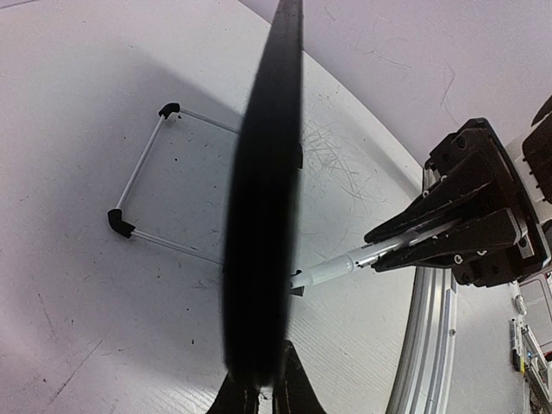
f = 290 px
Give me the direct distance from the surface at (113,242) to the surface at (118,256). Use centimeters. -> approx. 1.2 centimeters
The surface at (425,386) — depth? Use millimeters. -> approx. 274 millimeters
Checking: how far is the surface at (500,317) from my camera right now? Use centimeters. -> approx. 52.5 centimeters
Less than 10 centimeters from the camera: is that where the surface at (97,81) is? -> no
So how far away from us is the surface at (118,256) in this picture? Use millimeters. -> approx. 200 millimeters
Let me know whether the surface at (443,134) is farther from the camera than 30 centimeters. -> yes
